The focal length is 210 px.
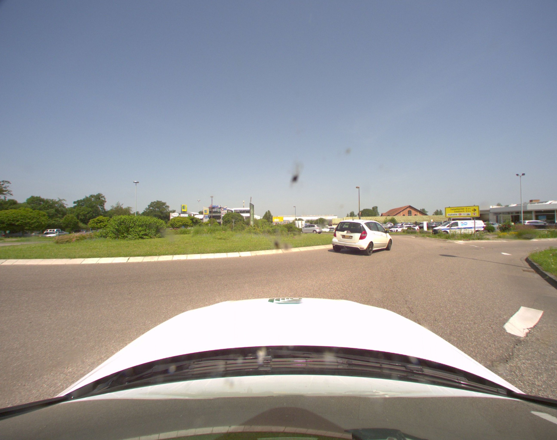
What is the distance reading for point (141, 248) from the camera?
33.1 ft

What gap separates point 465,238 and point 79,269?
24.1 metres

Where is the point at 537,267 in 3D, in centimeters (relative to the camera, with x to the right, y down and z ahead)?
(796, 150, 649)

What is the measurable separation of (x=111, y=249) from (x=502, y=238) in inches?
1231

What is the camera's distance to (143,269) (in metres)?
6.39

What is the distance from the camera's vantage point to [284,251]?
32.4ft

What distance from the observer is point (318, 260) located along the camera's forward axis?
7.69 m

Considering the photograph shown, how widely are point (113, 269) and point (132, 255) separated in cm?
169

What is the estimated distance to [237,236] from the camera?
1381 centimetres

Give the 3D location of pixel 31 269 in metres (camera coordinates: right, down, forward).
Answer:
(-7.92, 1.59, 6.58)

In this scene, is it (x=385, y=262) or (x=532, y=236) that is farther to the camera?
(x=532, y=236)

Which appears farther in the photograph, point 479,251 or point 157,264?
point 479,251

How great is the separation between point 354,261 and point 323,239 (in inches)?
273

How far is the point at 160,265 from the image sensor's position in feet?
22.9

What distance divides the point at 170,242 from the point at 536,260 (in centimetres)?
1589

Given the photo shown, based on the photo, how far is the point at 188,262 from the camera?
24.2 feet

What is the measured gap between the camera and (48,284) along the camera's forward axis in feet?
16.4

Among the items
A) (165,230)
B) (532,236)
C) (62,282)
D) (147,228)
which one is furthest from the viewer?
(532,236)

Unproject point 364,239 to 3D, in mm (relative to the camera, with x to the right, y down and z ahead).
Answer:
(3502, 881, 8833)

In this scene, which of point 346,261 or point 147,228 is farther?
point 147,228

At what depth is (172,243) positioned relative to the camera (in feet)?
38.3

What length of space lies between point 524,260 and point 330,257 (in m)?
7.75

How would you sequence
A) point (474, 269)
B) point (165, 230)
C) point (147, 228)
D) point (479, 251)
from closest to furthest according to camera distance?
1. point (474, 269)
2. point (479, 251)
3. point (147, 228)
4. point (165, 230)
